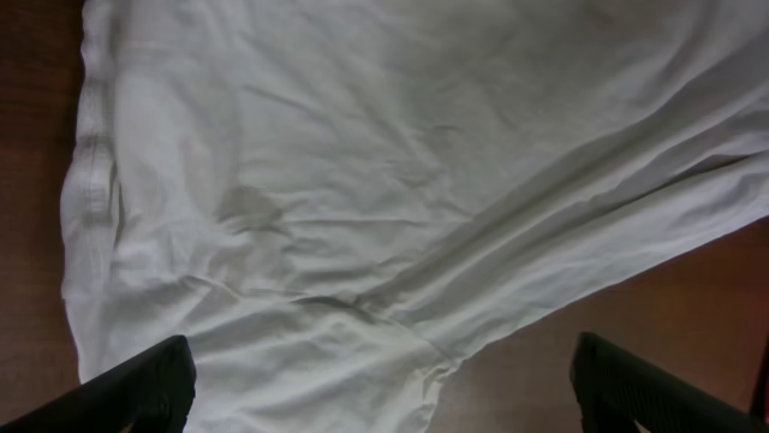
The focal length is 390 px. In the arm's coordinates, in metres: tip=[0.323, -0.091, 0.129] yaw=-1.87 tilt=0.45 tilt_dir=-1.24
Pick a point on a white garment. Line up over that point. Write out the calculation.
White garment: at (377, 172)
Going straight down, the gripper lands at: (289, 229)
Offset right in the picture ≈ 0.054 m
Offset up in the picture ≈ 0.031 m
Picture right, in the arm's axes = (cos(yaw), sin(yaw)) = (cos(-1.87), sin(-1.87)) = (-0.295, -0.956)
Picture up, in the arm's axes = (-sin(yaw), cos(yaw)) = (0.956, -0.295)
Move = offset right * picture right + offset up * picture up = 0.054 * (-0.295, -0.956) + 0.031 * (0.956, -0.295) = (0.014, -0.061) m
New position = tip + move = (0.323, -0.091) + (0.014, -0.061) = (0.337, -0.152) m
Length of the move = sqrt(0.014^2 + (-0.061)^2) = 0.063 m
Lined up to begin with (within 0.02 m)? 0.063 >= 0.02, so no
